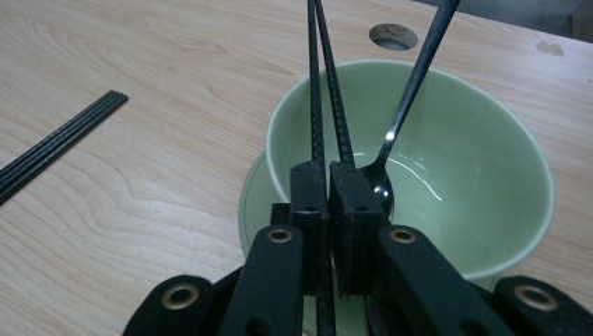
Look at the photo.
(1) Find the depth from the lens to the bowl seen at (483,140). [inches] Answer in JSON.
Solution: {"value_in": 6.1}
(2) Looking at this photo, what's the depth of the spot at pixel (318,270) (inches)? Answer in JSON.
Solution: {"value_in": 3.1}
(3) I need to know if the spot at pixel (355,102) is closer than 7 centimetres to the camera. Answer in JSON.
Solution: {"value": false}
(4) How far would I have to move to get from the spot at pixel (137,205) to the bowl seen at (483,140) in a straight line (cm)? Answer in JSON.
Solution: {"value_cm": 20.4}
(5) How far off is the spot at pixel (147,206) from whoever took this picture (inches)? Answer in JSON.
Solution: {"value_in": 7.6}
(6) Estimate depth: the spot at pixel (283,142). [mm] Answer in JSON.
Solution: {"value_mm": 148}
